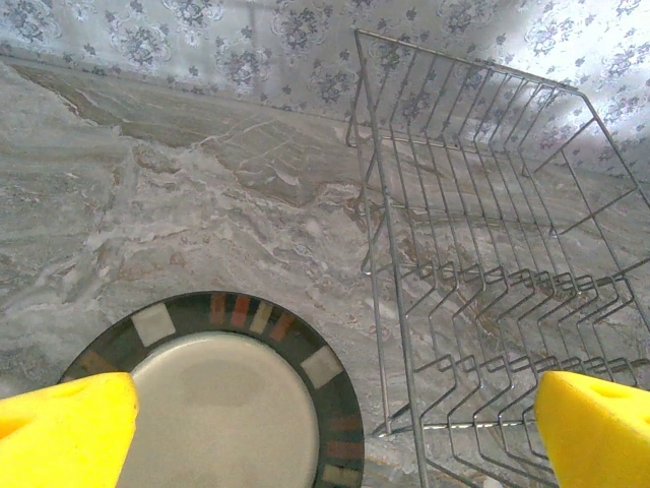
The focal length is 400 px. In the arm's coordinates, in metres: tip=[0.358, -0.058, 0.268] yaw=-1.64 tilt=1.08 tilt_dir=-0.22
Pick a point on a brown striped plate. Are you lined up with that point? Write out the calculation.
Brown striped plate: pixel (236, 320)
Spot straight below the gripper: (242, 479)
Error right in the picture ≈ -0.021 m
Error up in the picture ≈ 0.115 m
Picture right, in the arm's axes = (cos(yaw), sin(yaw)) = (cos(-1.64), sin(-1.64)) = (-0.069, -0.998)
Picture up, in the arm's axes = (-sin(yaw), cos(yaw)) = (0.998, -0.069)
Move = error right × picture right + error up × picture up = -0.021 × (-0.069, -0.998) + 0.115 × (0.998, -0.069) = (0.116, 0.013) m
Goal = tip + move = (0.358, -0.058) + (0.116, 0.013) = (0.474, -0.045) m
Distance to move = √(0.116² + 0.013²) = 0.117 m
Lined up (within 0.02 m)? 0.117 ≥ 0.02, so no
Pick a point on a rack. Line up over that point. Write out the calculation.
Rack: pixel (506, 259)
Spot straight below the gripper: (242, 479)
Error right in the picture ≈ 0.285 m
Error up in the picture ≈ 0.239 m
Picture right, in the arm's axes = (cos(yaw), sin(yaw)) = (cos(-1.64), sin(-1.64)) = (-0.069, -0.998)
Picture up, in the arm's axes = (-sin(yaw), cos(yaw)) = (0.998, -0.069)
Move = error right × picture right + error up × picture up = 0.285 × (-0.069, -0.998) + 0.239 × (0.998, -0.069) = (0.219, -0.301) m
Goal = tip + move = (0.358, -0.058) + (0.219, -0.301) = (0.577, -0.359) m
Distance to move = √(0.219² + (-0.301)²) = 0.372 m
Already lined up (within 0.02 m)? 0.372 ≥ 0.02, so no
